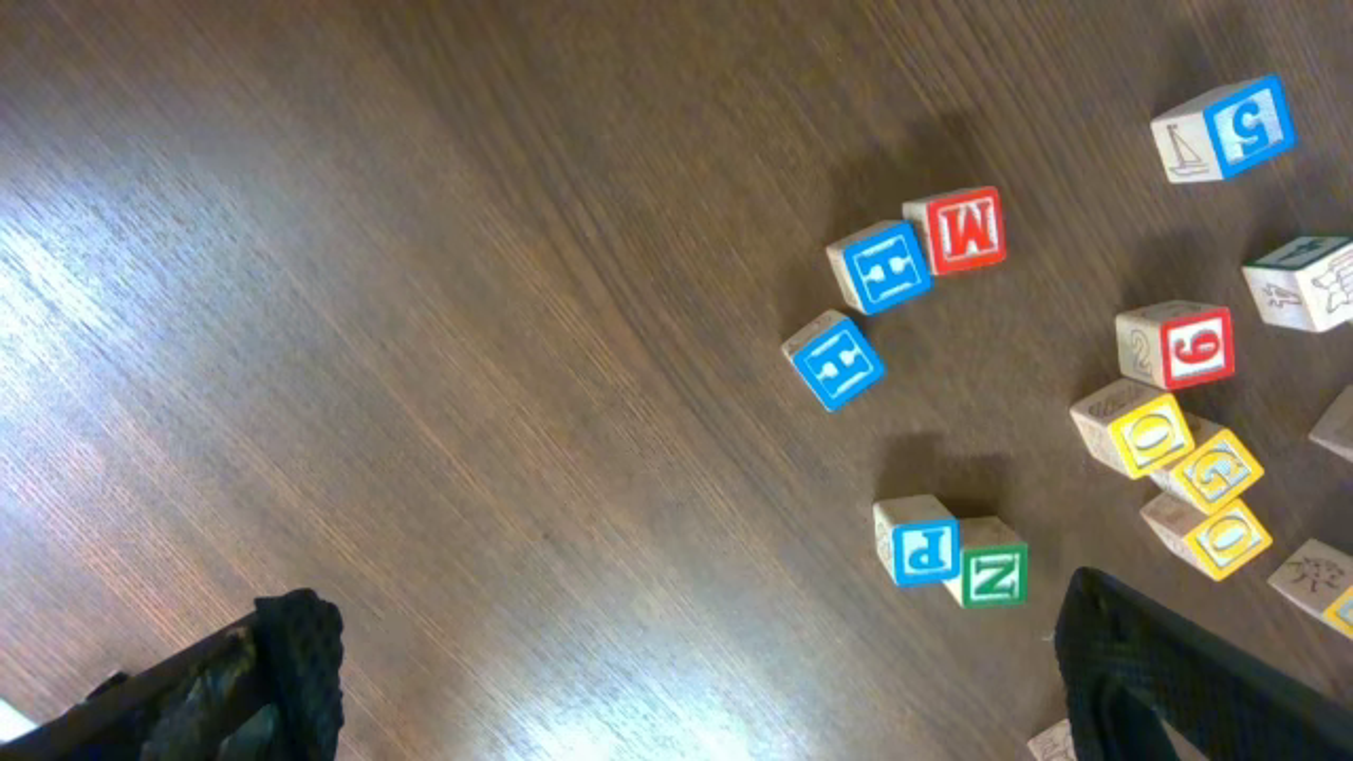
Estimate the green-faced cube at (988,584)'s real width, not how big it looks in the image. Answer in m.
0.031 metres
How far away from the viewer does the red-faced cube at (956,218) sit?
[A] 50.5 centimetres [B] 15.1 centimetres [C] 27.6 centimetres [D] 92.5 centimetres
C
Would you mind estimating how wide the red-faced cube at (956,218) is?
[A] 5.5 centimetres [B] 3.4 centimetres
B
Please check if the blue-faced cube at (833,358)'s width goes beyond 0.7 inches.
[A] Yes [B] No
A
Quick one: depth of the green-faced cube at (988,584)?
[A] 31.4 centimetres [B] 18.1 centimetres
A
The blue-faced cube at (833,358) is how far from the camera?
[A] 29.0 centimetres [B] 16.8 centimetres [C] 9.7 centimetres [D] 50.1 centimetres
A
